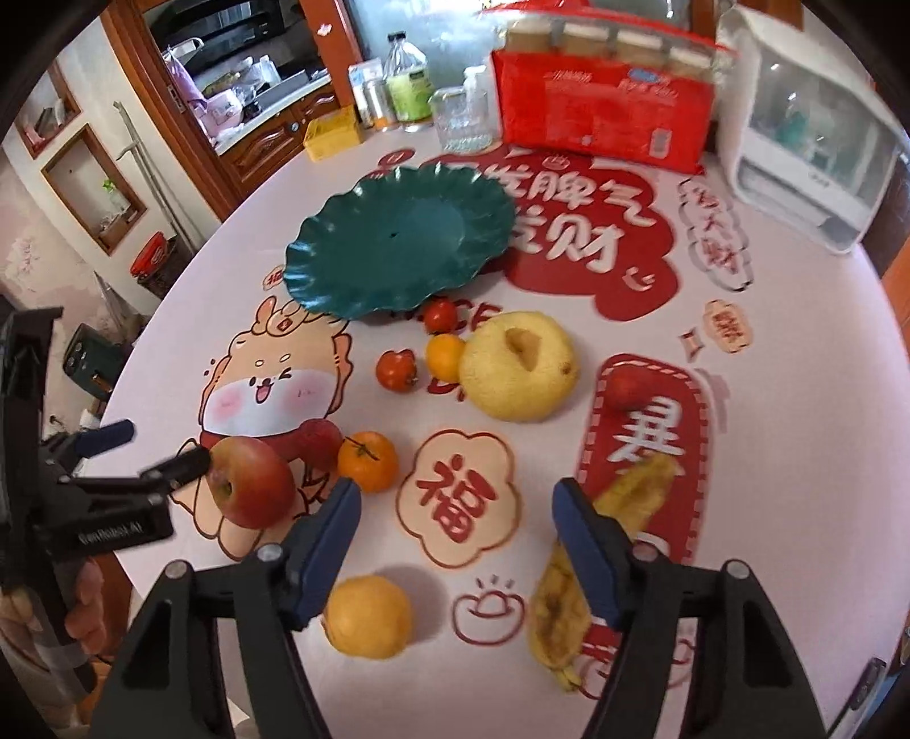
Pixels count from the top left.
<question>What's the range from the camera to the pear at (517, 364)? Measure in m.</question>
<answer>0.19m</answer>
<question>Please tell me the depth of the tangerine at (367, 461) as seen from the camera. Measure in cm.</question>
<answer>20cm</answer>
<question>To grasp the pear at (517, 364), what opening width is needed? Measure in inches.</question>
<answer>3in</answer>
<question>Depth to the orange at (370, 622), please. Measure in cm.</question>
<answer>15cm</answer>
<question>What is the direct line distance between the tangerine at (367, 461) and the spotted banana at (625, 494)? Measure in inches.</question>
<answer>6in</answer>
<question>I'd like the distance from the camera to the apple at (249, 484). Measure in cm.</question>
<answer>19cm</answer>
